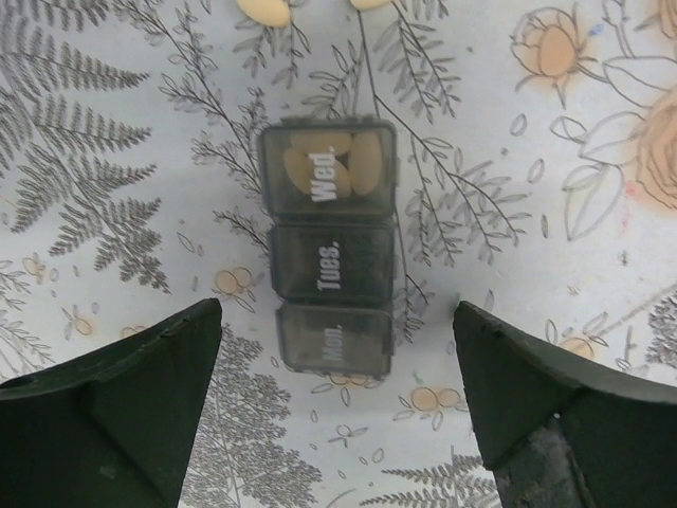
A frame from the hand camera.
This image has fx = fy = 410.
Looking down the gripper's axis, how far ahead of the tips is the pill organizer at pixel [328, 169]?
1.2 centimeters
distance left right from fingers to the lid at pixel [323, 339]?
Left: 0.4 centimeters
What distance is the lid at pixel [323, 339] from the camera at?
A) 3.8 centimeters
B) 14.0 centimeters
C) 7.3 centimeters
B) 14.0 centimeters
